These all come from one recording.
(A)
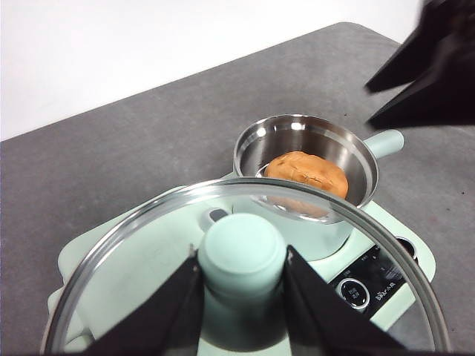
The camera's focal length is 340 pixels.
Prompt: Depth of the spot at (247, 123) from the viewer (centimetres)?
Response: 62.6 centimetres

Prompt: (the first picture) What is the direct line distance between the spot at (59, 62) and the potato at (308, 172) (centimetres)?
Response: 45.0 centimetres

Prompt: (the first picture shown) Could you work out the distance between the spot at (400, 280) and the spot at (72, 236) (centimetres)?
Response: 40.2 centimetres

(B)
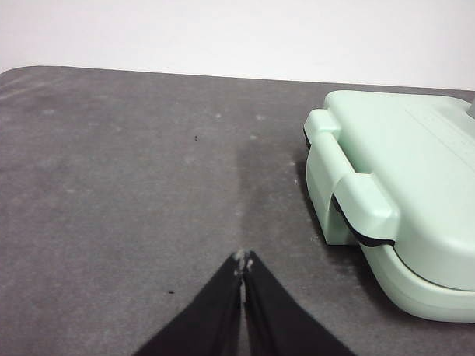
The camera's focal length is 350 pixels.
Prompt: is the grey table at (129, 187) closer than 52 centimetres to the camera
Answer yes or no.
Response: yes

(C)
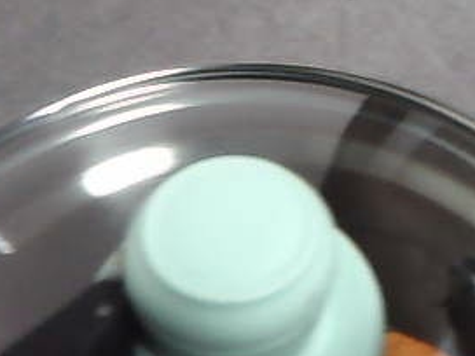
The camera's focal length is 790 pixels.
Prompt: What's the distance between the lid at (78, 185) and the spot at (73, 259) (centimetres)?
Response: 1.6 centimetres

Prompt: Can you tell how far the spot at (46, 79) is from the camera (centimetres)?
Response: 42.4 centimetres

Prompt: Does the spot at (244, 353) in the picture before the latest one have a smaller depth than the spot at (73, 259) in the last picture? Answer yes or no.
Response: no

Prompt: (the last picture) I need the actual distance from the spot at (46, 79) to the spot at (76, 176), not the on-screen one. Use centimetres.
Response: 25.5 centimetres

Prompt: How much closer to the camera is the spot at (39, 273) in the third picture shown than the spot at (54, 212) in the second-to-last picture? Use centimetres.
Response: 14.4 centimetres

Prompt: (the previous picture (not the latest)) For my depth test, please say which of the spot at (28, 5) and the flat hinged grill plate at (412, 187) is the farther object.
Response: the spot at (28, 5)

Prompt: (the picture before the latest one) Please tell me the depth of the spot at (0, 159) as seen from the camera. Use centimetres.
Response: 38.5 centimetres

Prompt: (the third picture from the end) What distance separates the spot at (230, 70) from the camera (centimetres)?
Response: 75.0 centimetres

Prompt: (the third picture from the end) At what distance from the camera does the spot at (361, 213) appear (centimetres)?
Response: 16.9 centimetres

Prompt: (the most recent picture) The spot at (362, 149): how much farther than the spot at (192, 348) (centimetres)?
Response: 6.5 centimetres

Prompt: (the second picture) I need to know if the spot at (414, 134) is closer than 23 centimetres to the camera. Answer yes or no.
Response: no

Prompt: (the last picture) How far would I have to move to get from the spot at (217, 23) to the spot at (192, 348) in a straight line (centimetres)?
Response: 35.3 centimetres

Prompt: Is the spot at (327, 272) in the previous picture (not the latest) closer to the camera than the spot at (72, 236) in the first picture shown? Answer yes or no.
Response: yes

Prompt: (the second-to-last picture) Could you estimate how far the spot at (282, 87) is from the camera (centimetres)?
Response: 66.0 centimetres

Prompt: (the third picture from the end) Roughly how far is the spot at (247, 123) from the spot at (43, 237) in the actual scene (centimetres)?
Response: 37.1 centimetres

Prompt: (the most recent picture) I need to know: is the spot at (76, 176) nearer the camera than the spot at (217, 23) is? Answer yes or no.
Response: yes

